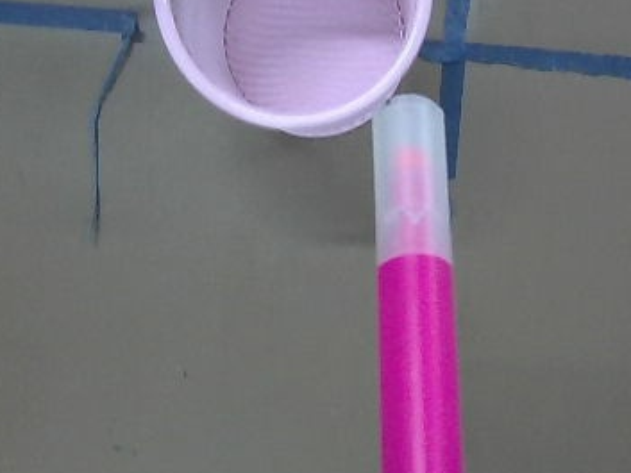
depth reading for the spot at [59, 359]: 38.6 cm
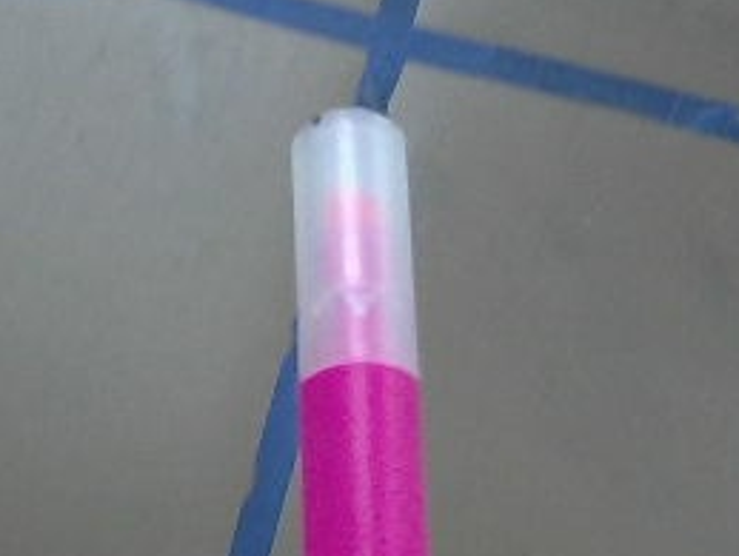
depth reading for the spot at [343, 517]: 16.2 cm
